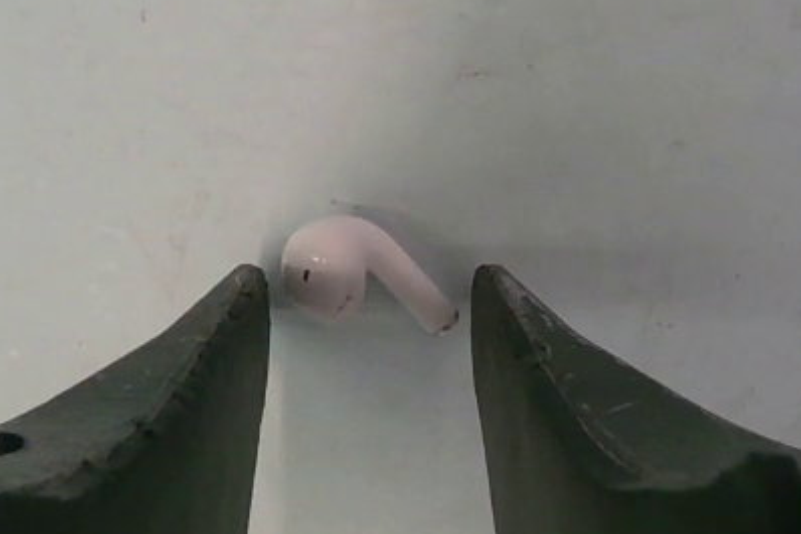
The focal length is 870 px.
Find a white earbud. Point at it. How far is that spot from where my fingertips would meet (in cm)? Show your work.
Where the fingertips would meet: pixel (365, 283), depth ≈ 14.9 cm
White earbud: pixel (341, 246), depth ≈ 14.7 cm
Forward = object depth - fingertip depth = 14.7 - 14.9 = -0.2 cm
Right of the fingertips ≈ -0.4 cm
Down from the fingertips ≈ -0.6 cm
Total distance = sqrt(forward^2 + right^2 + down^2) = sqrt((-0.2)^2 + (-0.4)^2 + (-0.6)^2) = 0.7 cm
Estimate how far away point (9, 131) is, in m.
0.15
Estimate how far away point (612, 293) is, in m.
0.15
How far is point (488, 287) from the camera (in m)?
0.13
